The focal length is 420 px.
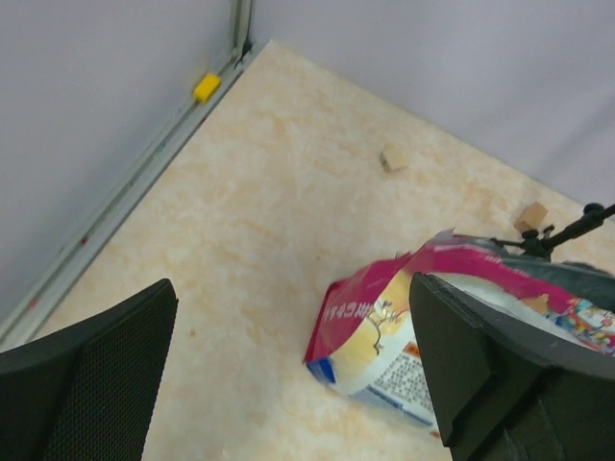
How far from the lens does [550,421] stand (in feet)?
0.210

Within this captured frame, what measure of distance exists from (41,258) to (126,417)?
1.628 feet

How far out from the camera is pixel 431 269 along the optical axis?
0.835 feet

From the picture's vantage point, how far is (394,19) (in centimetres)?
59.4

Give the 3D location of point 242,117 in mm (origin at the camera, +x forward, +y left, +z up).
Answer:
(627, 99, 171)

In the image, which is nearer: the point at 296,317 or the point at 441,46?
the point at 296,317

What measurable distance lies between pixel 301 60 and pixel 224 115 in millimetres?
184

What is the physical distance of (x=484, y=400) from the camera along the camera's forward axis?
0.283 ft

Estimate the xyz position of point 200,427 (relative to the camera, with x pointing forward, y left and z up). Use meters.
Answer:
(0.445, 0.116, -0.214)

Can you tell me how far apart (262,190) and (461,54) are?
34.5cm

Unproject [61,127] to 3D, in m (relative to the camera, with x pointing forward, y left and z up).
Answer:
(0.420, 0.254, 0.107)

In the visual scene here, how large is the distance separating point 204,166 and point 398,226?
29.1cm

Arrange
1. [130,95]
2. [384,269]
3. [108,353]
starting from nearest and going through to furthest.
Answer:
[108,353]
[384,269]
[130,95]

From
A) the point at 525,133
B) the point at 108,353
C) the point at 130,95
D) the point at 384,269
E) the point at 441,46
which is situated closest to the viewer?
the point at 108,353

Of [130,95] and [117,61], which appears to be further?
[130,95]

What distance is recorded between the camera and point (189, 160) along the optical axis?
57.7 cm

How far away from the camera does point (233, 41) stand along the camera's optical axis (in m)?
0.711

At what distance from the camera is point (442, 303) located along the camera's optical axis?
11.1 cm

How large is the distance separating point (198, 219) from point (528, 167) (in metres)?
0.545

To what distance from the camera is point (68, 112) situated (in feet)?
1.377

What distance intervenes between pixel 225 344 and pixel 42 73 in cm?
33.2

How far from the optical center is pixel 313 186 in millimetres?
605

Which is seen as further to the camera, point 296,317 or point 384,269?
point 296,317
